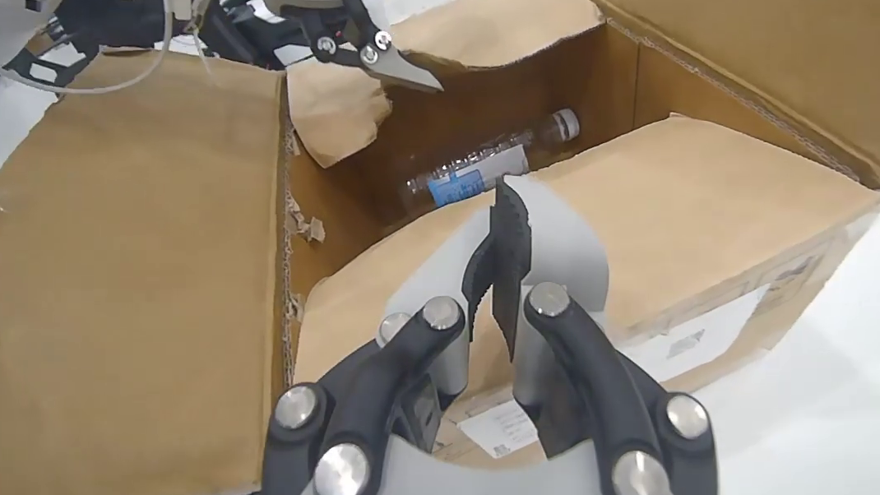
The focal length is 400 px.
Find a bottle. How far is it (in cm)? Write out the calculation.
Location: (553, 131)
Opposite edges: (405, 204), (579, 124)
Size in pixels = sqrt((579 - 405)^2 + (204 - 124)^2) = 192 px
Real size ≈ 17.9 cm
Depth = focal length * real size / size in pixels = 400 * 17.9 / 192 = 37.3 cm
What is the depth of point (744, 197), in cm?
15.5
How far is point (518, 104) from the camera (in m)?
0.364
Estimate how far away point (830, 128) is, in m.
0.150
